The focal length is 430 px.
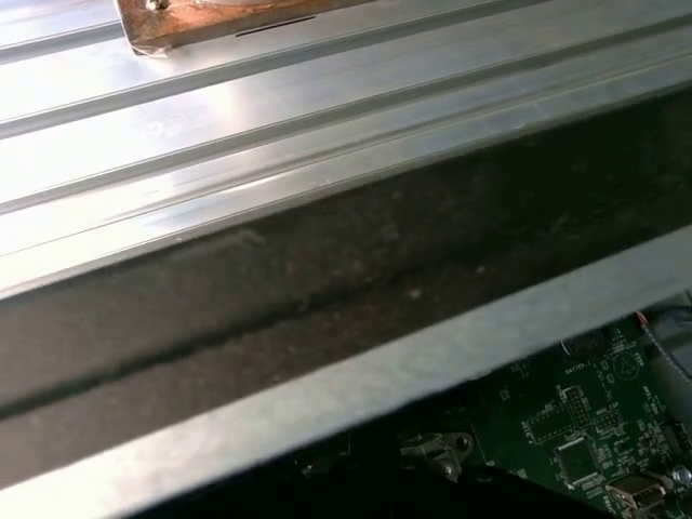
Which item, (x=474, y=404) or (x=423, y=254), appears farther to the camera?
(x=474, y=404)

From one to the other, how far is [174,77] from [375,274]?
0.743ft

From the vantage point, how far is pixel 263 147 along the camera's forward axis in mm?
217

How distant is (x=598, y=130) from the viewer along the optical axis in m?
0.04

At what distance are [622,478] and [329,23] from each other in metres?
0.26

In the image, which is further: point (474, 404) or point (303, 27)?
point (303, 27)

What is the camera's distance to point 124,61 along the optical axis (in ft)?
0.71

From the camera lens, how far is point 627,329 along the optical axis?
0.20 m

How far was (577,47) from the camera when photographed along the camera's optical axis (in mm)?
246

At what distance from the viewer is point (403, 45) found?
235 millimetres

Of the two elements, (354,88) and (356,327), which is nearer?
(356,327)

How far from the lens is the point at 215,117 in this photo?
0.714ft

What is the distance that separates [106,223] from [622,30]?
307 millimetres

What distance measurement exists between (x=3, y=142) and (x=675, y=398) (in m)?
0.34

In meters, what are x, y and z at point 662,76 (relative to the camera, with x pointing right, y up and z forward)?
(0.184, 0.110, 0.246)

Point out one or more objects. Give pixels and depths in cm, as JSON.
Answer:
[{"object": "slatted table", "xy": [270, 119], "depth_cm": 22.0}, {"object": "case wall", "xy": [357, 388], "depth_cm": 3.5}]

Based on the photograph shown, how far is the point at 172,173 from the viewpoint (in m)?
0.21

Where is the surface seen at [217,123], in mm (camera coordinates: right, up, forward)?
(-66, 72, 217)
